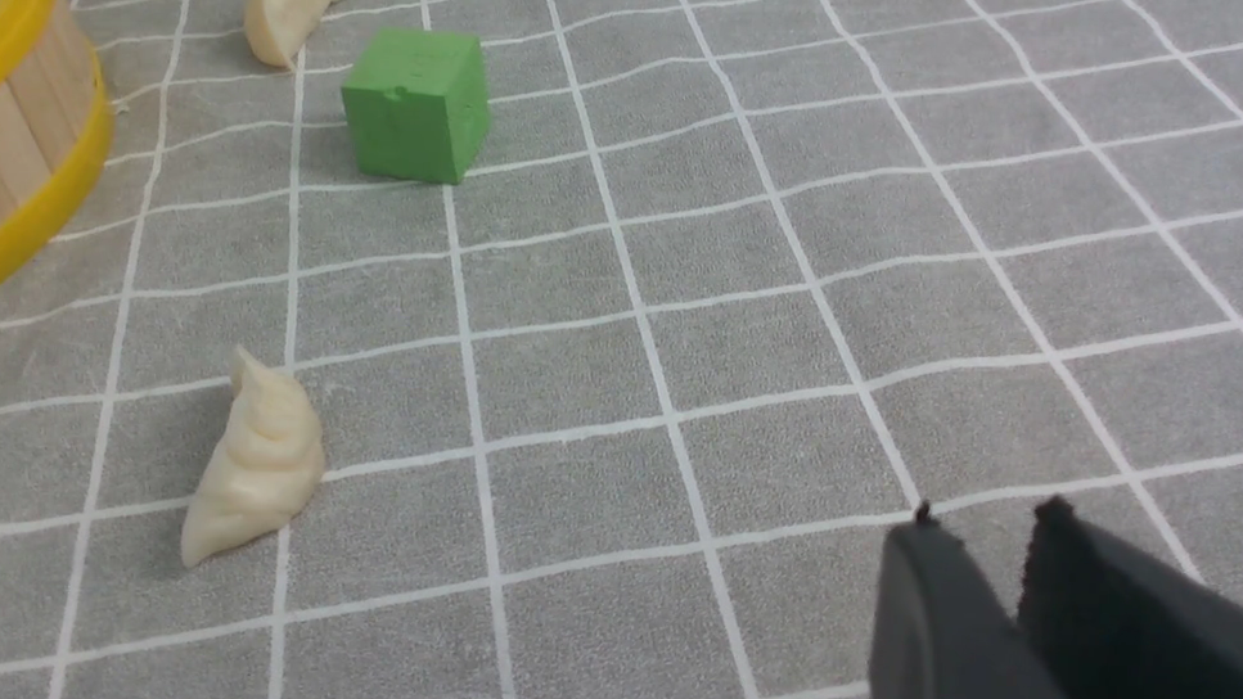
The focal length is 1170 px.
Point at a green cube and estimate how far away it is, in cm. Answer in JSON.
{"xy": [414, 89], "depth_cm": 34.6}
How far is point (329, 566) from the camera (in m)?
0.269
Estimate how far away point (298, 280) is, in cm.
34.2
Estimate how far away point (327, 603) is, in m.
0.263
